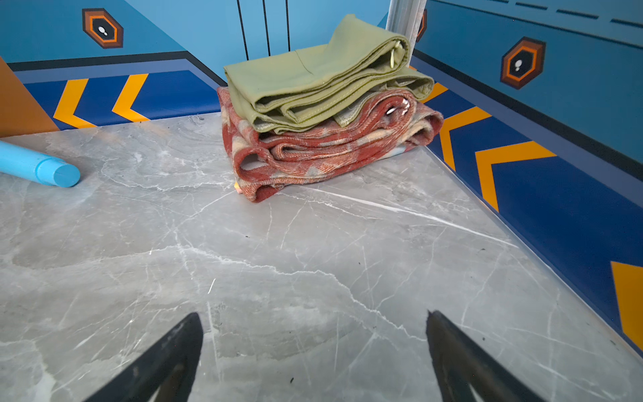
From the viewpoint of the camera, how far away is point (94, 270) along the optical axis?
0.192m

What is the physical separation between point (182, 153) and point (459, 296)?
34.5 cm

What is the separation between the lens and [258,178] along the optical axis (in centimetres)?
22.0

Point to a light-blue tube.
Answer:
(38, 165)

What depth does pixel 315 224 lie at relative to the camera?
0.228m

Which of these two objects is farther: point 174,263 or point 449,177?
point 449,177

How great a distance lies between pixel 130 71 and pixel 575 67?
0.551m

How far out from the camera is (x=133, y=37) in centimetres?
32.7

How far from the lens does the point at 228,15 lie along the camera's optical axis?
341mm

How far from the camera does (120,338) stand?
159 mm

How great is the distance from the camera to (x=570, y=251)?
9.17 inches

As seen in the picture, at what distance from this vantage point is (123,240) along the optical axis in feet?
0.698

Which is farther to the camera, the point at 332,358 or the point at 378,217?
the point at 378,217

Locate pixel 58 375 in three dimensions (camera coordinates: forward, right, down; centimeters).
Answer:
(14.5, -16.4, 10.9)

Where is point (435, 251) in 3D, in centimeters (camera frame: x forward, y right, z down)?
(20.8, 11.2, 4.9)

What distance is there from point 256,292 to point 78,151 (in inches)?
12.86

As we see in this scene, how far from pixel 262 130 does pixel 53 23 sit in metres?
0.345

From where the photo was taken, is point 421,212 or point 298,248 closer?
point 298,248
